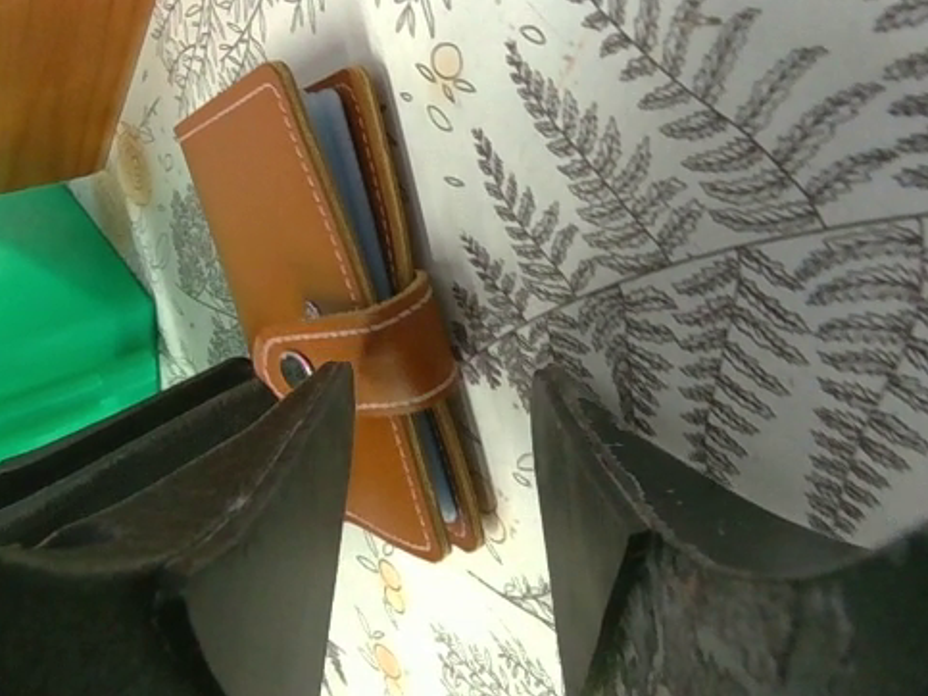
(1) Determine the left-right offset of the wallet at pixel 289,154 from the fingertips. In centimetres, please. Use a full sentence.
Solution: Measured left/right from the fingertips, the wallet at pixel 289,154 sits 3.0 cm to the left.
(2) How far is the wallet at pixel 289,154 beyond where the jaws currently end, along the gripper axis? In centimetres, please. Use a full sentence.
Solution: In the pointing direction, the distance still to close between the jaws and the wallet at pixel 289,154 is 3.9 cm.
